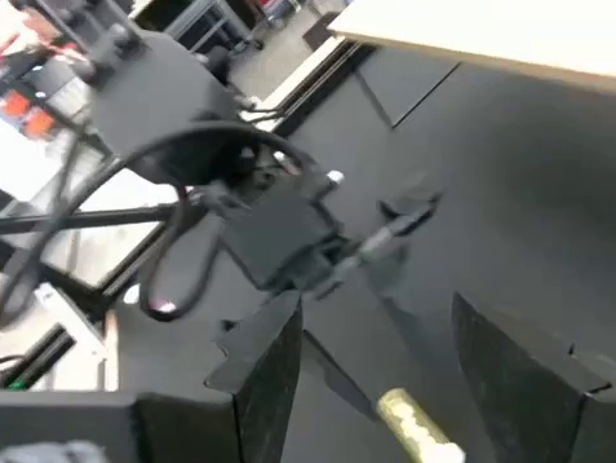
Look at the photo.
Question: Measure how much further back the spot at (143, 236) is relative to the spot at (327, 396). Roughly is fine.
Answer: 42 cm more distance.

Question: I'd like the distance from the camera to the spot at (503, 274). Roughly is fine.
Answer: It's 31 cm away.

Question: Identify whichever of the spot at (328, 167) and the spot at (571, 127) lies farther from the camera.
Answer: the spot at (328, 167)

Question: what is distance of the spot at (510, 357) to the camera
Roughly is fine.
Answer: The spot at (510, 357) sits about 7 cm away.

